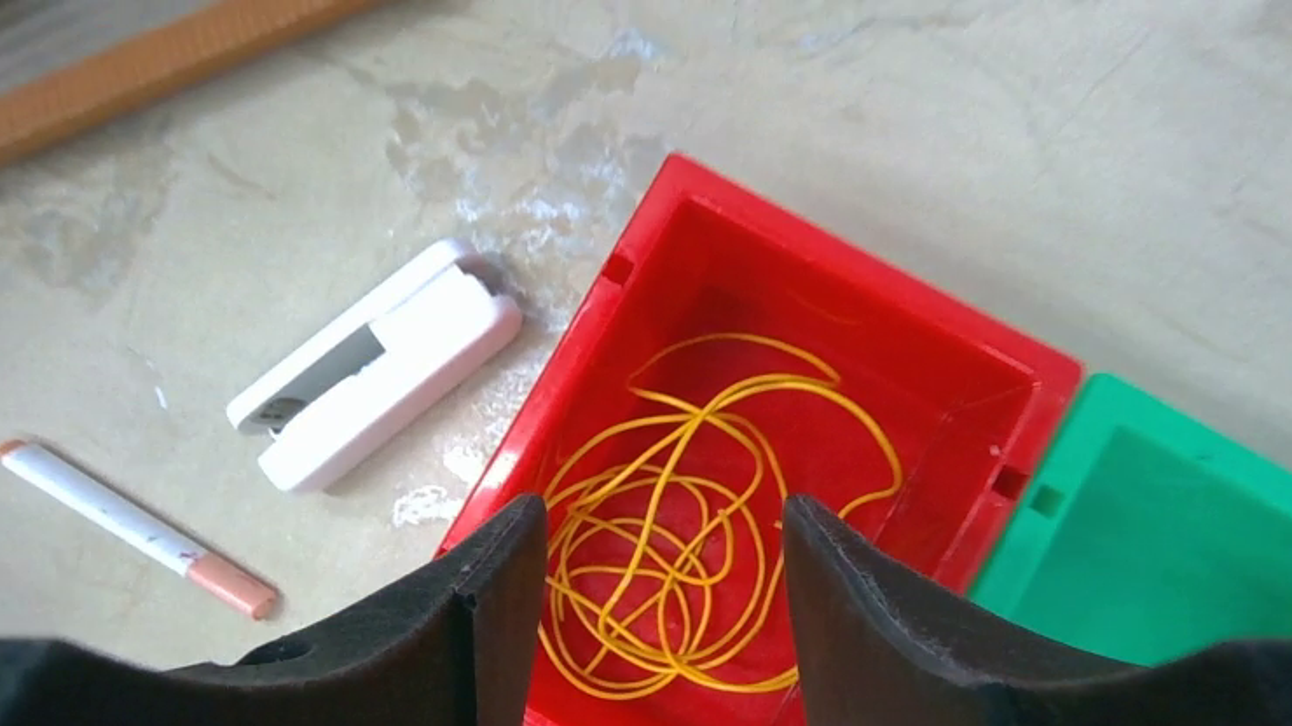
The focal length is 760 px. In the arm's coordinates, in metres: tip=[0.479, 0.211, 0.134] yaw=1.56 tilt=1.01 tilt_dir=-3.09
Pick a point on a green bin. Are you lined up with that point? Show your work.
Green bin: pixel (1191, 543)
Where the gripper would land if lowered vertically: (698, 511)
Offset right in the picture ~ 0.155 m
Offset up in the picture ~ -0.010 m
Picture right, in the arm's axes = (cos(yaw), sin(yaw)) = (cos(1.56), sin(1.56)) = (0.011, 1.000)
Picture up, in the arm's axes = (-sin(yaw), cos(yaw)) = (-1.000, 0.011)
Move = offset right * picture right + offset up * picture up = 0.155 * (0.011, 1.000) + (-0.010) * (-1.000, 0.011) = (0.012, 0.155) m
New position = tip + move = (0.479, 0.211) + (0.012, 0.155) = (0.491, 0.366) m
Distance to move = sqrt(0.012**2 + 0.155**2) = 0.155 m
Lined up (within 0.02 m)? 0.155 >= 0.02, so no
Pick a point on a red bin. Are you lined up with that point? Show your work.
Red bin: pixel (964, 367)
Where the gripper would land if lowered vertically: (698, 511)
Offset right in the picture ~ 0.076 m
Offset up in the picture ~ 0.038 m
Picture right, in the arm's axes = (cos(yaw), sin(yaw)) = (cos(1.56), sin(1.56)) = (0.011, 1.000)
Picture up, in the arm's axes = (-sin(yaw), cos(yaw)) = (-1.000, 0.011)
Move = offset right * picture right + offset up * picture up = 0.076 * (0.011, 1.000) + 0.038 * (-1.000, 0.011) = (-0.037, 0.076) m
New position = tip + move = (0.479, 0.211) + (-0.037, 0.076) = (0.442, 0.287) m
Distance to move = sqrt((-0.037)**2 + 0.076**2) = 0.085 m
Lined up (within 0.02 m)? 0.085 >= 0.02, so no
